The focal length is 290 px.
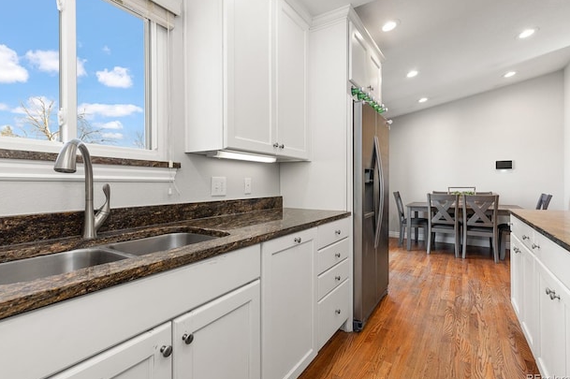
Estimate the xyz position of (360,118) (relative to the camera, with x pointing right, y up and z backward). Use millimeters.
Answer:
(584, 548, -2217)

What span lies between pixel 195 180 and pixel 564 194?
20.0 ft

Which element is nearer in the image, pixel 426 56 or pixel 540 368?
pixel 540 368

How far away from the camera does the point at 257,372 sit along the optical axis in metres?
1.28

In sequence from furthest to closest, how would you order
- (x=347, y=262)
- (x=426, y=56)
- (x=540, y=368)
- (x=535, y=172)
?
(x=535, y=172)
(x=426, y=56)
(x=347, y=262)
(x=540, y=368)

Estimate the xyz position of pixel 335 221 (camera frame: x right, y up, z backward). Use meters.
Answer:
(0.35, -0.22, -2.00)

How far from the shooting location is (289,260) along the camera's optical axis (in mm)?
1506

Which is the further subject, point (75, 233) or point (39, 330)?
point (75, 233)

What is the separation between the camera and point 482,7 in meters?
2.66

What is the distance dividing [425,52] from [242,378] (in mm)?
3626

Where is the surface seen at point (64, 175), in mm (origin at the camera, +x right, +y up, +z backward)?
(-928, 60, -1225)

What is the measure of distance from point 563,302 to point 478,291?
7.15ft

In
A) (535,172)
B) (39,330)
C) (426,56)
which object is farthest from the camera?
(535,172)

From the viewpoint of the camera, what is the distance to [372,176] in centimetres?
243

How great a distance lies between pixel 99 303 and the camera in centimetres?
72

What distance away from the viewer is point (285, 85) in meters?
2.03

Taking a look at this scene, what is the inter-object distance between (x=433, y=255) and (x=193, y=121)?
14.3 ft

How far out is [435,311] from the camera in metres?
2.57

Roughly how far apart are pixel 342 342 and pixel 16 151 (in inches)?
83.7

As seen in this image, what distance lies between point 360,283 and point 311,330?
27.5 inches

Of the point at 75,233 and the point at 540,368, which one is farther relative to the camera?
the point at 540,368

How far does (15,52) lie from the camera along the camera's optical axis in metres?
1.19

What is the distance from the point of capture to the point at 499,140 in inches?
208
